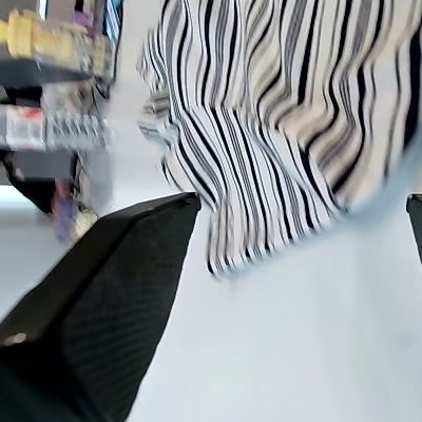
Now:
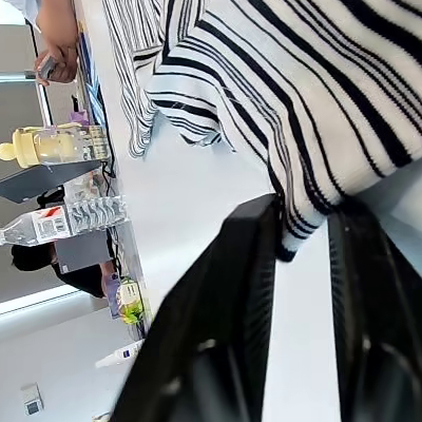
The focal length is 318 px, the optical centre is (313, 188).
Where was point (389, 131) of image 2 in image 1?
moved
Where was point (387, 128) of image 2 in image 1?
moved
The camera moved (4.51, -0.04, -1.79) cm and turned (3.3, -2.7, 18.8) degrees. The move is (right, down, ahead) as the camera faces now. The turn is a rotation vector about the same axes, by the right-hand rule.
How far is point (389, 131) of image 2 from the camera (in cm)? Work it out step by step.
In image 1: it moved, so can't triangulate
Estimated depth ≈ 7.7 cm
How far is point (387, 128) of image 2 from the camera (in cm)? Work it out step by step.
In image 1: it moved, so can't triangulate
Estimated depth ≈ 7.8 cm
